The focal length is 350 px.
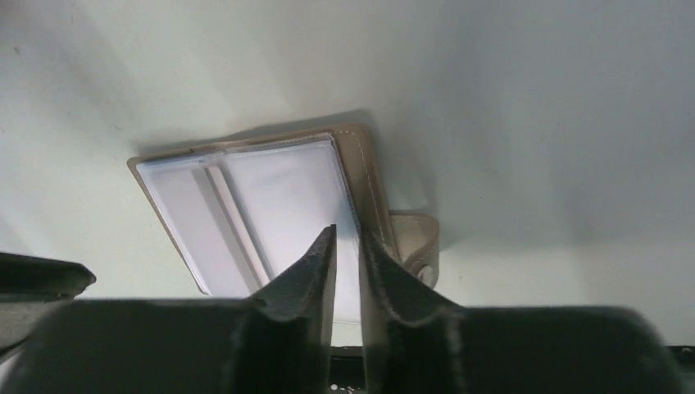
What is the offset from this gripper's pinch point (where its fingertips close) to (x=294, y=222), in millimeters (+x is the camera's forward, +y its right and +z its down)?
(19, -25, -5)

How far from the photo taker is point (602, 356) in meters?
0.030

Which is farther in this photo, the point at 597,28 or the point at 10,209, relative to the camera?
the point at 10,209

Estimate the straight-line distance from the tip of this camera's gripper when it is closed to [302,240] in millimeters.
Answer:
32

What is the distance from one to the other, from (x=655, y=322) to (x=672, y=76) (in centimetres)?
8.4

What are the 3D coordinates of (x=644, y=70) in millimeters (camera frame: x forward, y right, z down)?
(91, 77, -33)

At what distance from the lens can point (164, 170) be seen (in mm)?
195

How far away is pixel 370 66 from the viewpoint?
0.406 feet

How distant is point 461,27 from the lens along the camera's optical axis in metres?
0.106

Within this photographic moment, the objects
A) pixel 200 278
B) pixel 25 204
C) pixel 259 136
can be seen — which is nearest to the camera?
pixel 259 136

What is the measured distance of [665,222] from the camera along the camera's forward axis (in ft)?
0.346

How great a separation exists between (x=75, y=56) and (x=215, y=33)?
111 mm

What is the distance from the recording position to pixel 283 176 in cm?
15.8

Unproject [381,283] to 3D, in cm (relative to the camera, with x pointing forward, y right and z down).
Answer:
(8.7, 0.8, 2.1)

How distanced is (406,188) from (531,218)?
4.6 centimetres

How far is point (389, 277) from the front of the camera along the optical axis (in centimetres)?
9.1

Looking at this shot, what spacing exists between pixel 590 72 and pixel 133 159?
0.236 meters

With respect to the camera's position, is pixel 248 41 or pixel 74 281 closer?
pixel 248 41

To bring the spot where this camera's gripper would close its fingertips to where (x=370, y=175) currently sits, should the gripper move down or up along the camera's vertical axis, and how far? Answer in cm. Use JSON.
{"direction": "up", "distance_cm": 2.5}

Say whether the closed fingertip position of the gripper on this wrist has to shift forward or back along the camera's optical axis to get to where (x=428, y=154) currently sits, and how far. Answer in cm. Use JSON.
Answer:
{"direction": "back", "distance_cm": 2.0}

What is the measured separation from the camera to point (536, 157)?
4.46 inches

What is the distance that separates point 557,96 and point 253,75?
113 millimetres

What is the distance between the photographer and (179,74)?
0.167 metres

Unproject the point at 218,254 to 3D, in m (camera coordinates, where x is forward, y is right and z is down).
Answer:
(0.211, -0.079, 0.034)

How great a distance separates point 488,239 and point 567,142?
45mm

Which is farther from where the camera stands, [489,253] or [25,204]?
[25,204]

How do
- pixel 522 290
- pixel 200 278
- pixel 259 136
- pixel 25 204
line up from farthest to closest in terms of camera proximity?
1. pixel 25 204
2. pixel 200 278
3. pixel 259 136
4. pixel 522 290
